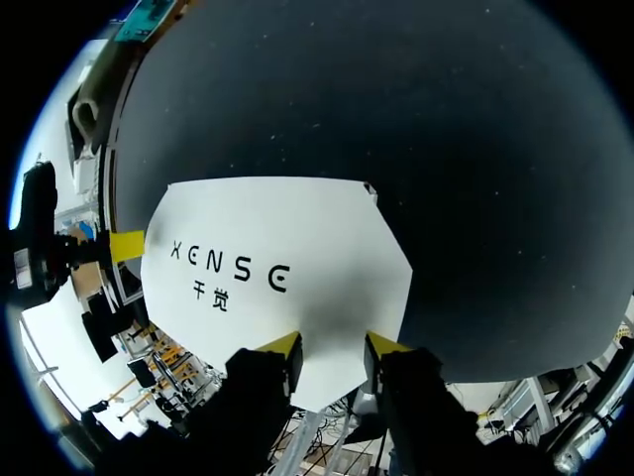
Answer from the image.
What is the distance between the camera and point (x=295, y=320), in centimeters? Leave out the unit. 13
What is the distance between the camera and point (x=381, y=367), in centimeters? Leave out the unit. 8
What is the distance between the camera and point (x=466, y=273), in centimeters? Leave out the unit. 14
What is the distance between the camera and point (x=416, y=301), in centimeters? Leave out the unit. 16
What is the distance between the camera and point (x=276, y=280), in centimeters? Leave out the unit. 14
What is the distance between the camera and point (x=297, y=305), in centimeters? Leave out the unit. 13
